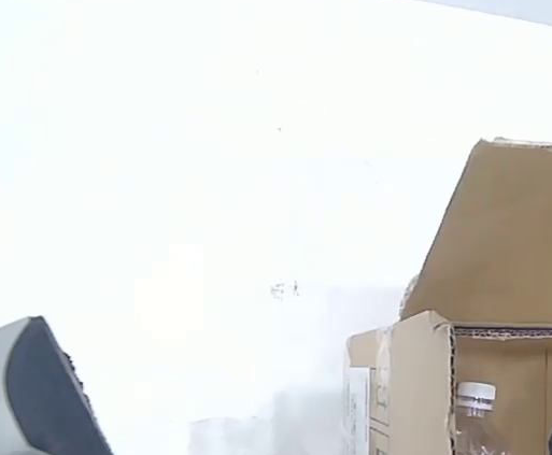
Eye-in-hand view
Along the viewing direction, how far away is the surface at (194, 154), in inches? about 18.2 in
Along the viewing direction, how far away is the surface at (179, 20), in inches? about 19.2 in
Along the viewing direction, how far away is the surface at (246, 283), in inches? about 17.3 in
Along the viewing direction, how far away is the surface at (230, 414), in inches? about 16.2 in
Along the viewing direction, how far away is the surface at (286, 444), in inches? about 16.1 in
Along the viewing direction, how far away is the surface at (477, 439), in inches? about 14.6 in
